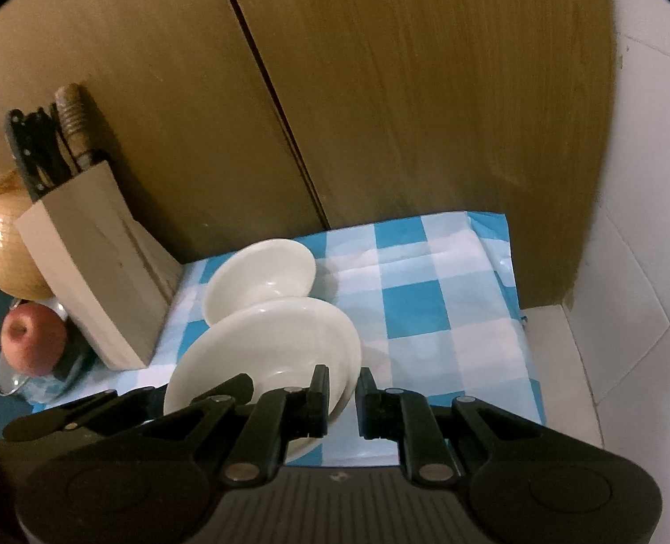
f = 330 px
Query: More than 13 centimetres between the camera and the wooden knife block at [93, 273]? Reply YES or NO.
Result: YES.
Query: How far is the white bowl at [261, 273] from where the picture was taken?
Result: 33.2 centimetres.
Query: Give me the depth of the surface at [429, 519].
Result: 4.0 centimetres.
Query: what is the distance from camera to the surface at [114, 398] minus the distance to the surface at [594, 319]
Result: -24.0 centimetres.
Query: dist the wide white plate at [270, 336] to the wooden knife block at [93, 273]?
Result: 21.9 centimetres.
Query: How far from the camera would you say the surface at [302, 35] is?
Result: 22.8 centimetres.
